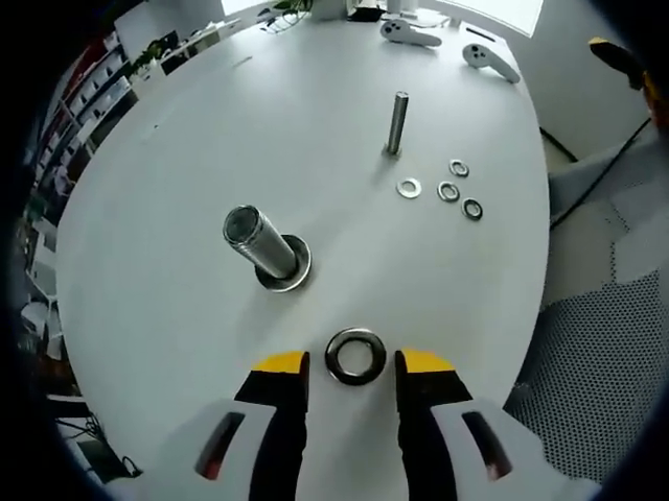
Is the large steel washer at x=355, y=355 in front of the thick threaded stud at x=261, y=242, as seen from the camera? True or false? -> False.
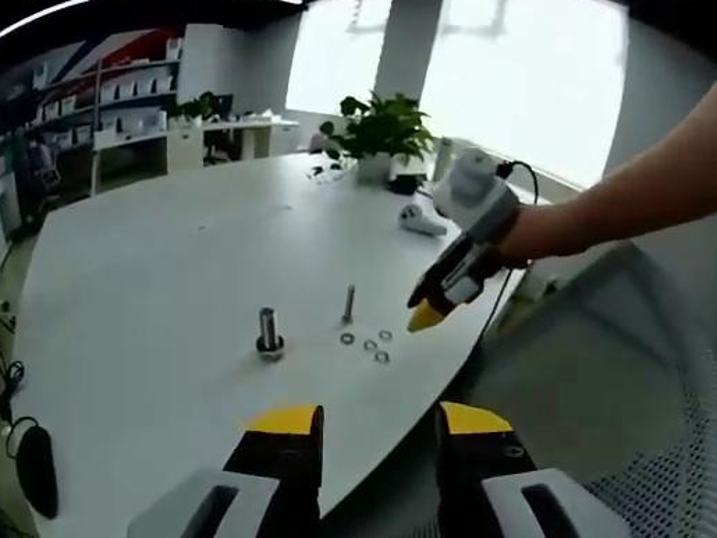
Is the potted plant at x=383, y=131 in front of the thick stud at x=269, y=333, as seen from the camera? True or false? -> False.
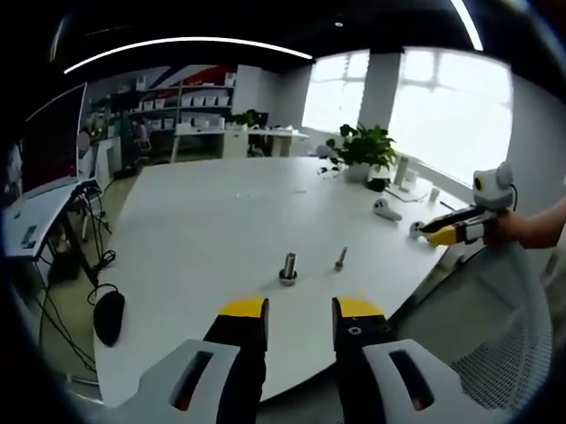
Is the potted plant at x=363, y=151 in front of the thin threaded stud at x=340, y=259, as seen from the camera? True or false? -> False.
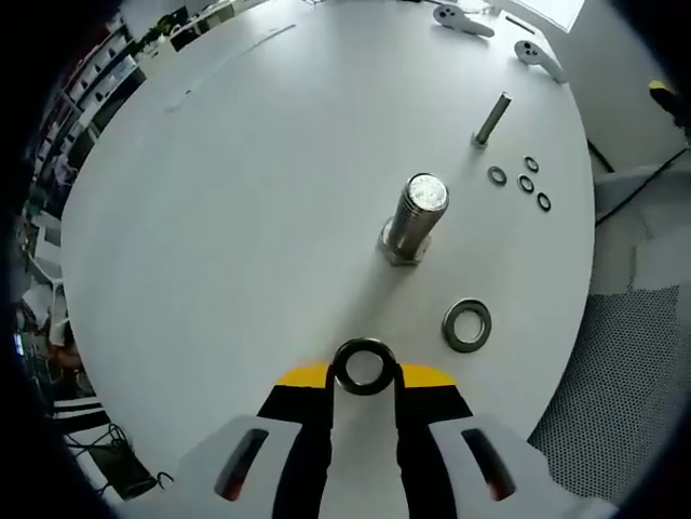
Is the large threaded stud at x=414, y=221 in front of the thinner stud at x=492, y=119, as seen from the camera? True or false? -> True.
